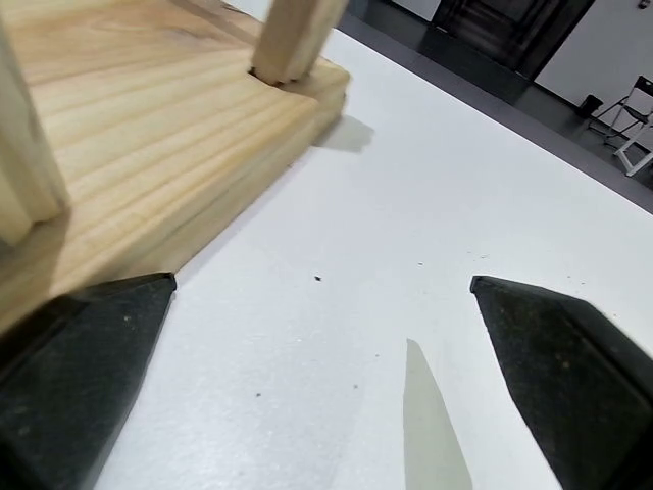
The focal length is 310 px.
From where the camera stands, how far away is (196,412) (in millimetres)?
81

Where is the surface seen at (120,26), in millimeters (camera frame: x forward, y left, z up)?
(143, 95, 110)

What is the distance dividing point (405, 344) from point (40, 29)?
0.628 feet

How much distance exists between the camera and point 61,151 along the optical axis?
0.289ft

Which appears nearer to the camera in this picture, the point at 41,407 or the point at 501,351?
the point at 41,407

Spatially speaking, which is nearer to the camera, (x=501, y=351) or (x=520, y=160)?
(x=501, y=351)

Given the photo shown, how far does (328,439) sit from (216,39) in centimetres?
19.8

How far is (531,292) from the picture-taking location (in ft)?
0.244

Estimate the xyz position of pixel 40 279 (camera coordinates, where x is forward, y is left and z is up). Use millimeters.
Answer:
(68, 62, -4)

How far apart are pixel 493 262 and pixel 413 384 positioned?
9.6 centimetres

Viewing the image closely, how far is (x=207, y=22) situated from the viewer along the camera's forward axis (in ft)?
0.586

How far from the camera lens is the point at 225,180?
10.7 cm

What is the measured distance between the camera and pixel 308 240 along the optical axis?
0.131 metres

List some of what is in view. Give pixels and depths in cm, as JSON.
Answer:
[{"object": "board", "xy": [134, 132], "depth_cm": 10.2}, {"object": "leg", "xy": [291, 36], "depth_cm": 14.3}]

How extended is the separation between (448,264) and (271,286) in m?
0.091

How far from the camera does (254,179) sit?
0.127 metres

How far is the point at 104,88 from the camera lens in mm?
111

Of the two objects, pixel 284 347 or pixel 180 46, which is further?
pixel 180 46
